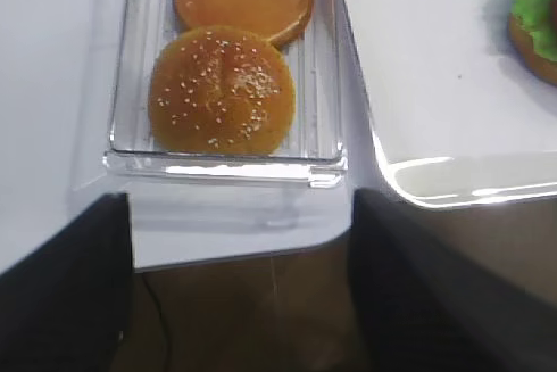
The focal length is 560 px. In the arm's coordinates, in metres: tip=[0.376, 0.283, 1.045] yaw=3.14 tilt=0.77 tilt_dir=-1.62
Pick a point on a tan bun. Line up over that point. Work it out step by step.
Tan bun: at (223, 87)
Where the gripper would land: (211, 345)
Offset right in the image ≈ 0.001 m
Offset up in the image ≈ 0.125 m
Image right, in the arm's axes = (cos(yaw), sin(yaw)) = (cos(3.14), sin(3.14)) = (-1.000, 0.002)
Image up, in the arm's axes = (-sin(yaw), cos(yaw)) = (-0.002, -1.000)
Move = offset right * image right + offset up * image up = 0.001 * (-1.000, 0.002) + 0.125 * (-0.002, -1.000) = (-0.001, -0.125) m
Target = tip + move = (0.376, 0.283) + (-0.001, -0.125) = (0.375, 0.158) m
Distance to move = sqrt((-0.001)^2 + (-0.125)^2) = 0.125 m
Lined up already (within 0.02 m)? 0.125 >= 0.02, so no
